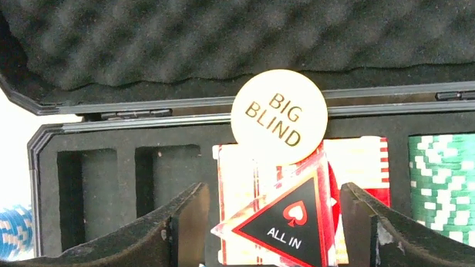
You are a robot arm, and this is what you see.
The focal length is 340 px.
What's the grasp width for the yellow disc at column 279, row 112?
[A] 35mm [B] 72mm [C] 104mm [D] 50mm
D
